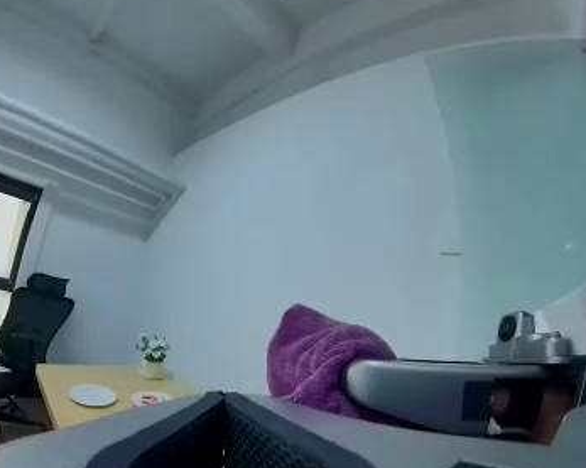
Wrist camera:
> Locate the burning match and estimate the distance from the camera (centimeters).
There isn't a burning match in this view.
